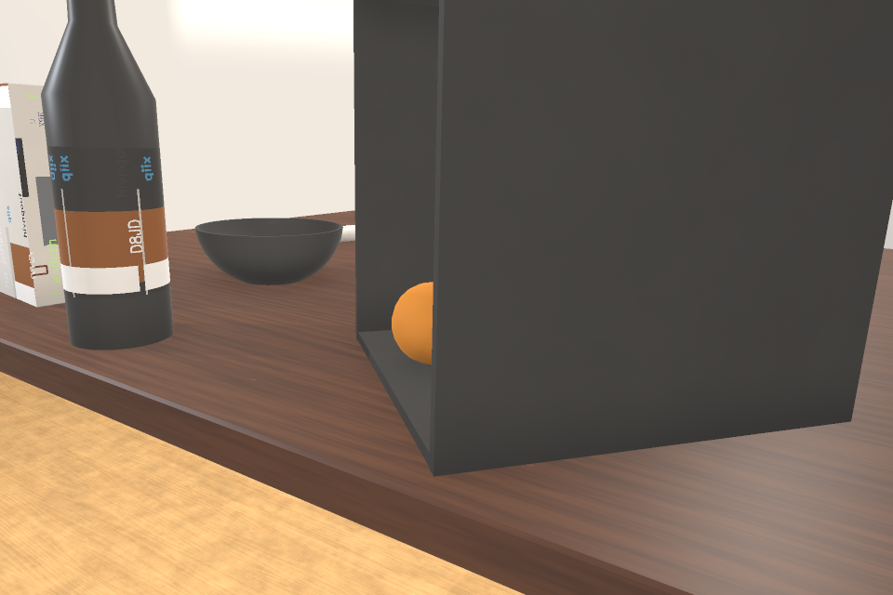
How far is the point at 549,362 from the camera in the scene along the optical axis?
0.321 metres

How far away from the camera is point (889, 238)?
2.679m

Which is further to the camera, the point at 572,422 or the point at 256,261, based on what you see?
the point at 256,261

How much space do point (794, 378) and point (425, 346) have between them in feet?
0.730

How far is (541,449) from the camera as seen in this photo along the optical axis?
331 millimetres

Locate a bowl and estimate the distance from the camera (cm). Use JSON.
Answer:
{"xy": [270, 251], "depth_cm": 66.6}

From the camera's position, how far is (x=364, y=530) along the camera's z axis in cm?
154.5

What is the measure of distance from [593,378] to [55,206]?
15.97 inches

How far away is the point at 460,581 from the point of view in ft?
4.508

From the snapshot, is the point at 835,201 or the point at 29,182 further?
the point at 29,182

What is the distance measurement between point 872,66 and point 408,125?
299mm

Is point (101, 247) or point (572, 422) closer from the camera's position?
point (572, 422)

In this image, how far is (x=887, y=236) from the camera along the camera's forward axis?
2686mm

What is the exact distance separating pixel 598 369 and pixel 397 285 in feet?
0.762

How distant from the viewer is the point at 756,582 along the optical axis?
0.245 meters

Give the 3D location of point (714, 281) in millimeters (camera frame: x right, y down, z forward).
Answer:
(141, -9, 339)

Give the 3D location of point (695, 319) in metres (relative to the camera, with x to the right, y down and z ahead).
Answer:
(0.132, 0.012, 0.341)

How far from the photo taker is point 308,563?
141.8 cm
